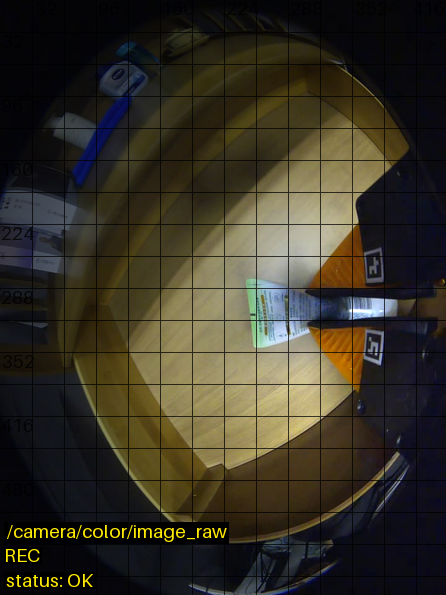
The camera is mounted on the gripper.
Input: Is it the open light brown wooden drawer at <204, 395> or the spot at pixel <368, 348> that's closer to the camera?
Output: The spot at pixel <368, 348> sits closer.
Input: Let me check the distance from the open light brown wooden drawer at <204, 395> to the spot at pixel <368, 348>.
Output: Straight line: 190 millimeters.
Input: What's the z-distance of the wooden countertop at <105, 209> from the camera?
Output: Estimated at 116 millimeters.
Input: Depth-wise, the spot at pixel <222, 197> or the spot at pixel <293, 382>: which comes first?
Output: The spot at pixel <293, 382> is in front.
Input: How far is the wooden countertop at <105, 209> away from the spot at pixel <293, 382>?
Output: That's roughly 231 millimeters.
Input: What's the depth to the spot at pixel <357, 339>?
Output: That's 74 millimeters.
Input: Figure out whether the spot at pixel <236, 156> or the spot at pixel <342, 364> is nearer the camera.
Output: The closer one is the spot at pixel <342, 364>.
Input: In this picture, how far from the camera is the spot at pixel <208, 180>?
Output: 219 millimeters from the camera.
